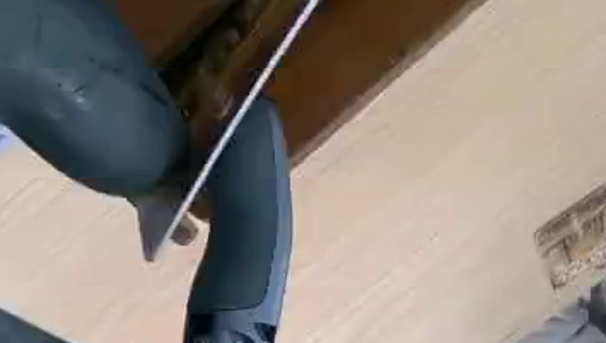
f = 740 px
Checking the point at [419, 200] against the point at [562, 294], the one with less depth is the point at [419, 200].
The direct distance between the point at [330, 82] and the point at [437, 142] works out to 247 millimetres.
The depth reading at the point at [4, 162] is 282 millimetres.
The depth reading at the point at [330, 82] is 160 millimetres.
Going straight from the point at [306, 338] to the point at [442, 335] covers 121 millimetres.
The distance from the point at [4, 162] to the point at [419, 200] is 231 millimetres.
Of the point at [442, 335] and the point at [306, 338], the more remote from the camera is the point at [442, 335].
